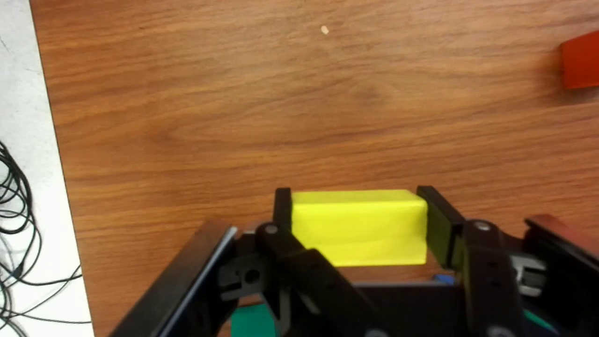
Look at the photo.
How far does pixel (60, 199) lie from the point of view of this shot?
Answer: 40.9 inches
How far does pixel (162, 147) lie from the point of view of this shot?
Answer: 9.1 inches
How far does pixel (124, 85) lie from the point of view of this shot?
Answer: 9.0 inches
